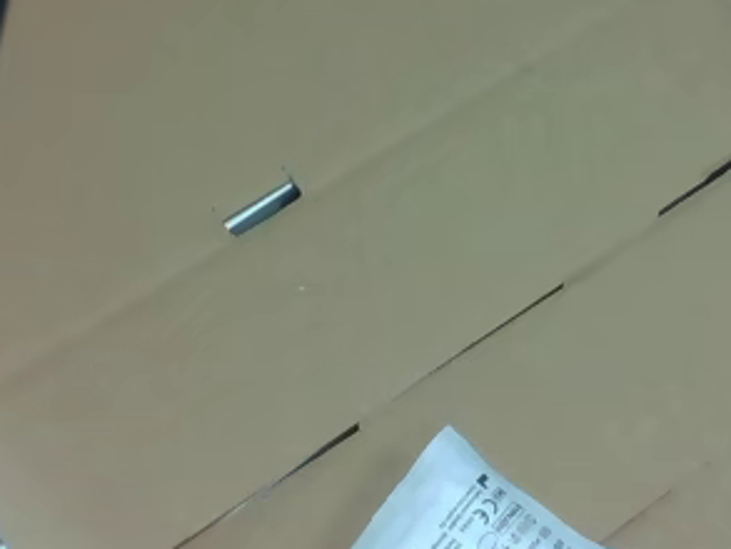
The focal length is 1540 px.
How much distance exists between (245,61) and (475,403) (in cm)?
15.0

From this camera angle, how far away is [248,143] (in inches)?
20.59

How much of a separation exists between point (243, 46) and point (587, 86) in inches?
4.80

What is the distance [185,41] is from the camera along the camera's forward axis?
543mm

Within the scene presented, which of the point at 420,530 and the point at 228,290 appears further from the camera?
the point at 228,290

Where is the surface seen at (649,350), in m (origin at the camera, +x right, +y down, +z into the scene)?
(0.090, 0.024, 0.486)

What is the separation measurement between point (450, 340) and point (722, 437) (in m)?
0.089

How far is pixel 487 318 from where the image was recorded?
49.1 centimetres

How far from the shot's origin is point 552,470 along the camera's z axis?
46.8cm

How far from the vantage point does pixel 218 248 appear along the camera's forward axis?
0.505 meters

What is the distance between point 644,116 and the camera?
1.728 ft

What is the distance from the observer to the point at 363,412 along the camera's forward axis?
0.478m

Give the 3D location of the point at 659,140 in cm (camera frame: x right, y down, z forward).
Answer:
(10.1, -4.6, 52.2)

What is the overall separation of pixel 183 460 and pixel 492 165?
0.141 m

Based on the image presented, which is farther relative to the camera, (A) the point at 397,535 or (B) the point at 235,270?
(B) the point at 235,270

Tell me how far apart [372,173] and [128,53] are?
0.098 meters

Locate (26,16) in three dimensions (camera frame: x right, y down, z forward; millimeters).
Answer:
(-119, -91, 548)

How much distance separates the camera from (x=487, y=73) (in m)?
0.535

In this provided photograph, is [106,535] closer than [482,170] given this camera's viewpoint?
Yes

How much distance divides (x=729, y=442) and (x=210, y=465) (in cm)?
15.7

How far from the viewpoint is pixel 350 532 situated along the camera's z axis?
46.1 centimetres
